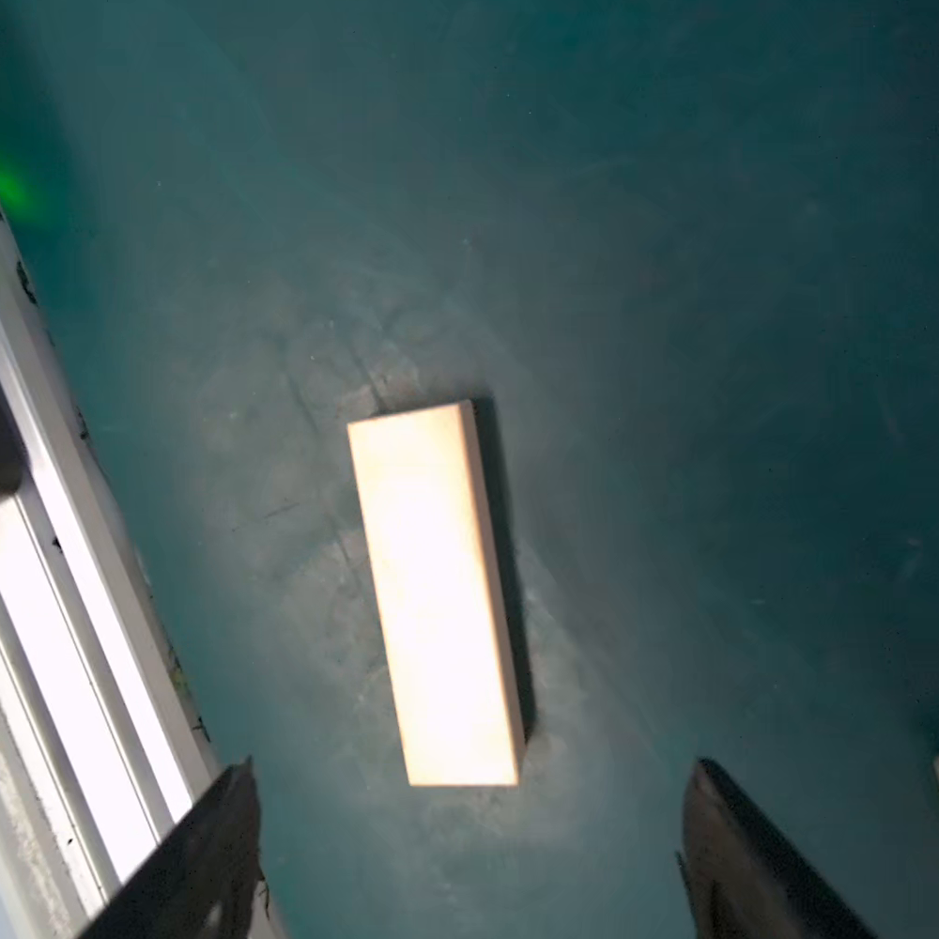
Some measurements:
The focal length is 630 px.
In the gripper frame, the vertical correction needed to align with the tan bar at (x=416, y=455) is 1.9 cm up.
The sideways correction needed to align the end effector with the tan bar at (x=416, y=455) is 1.1 cm to the left.
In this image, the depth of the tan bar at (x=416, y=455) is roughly 15.9 cm.
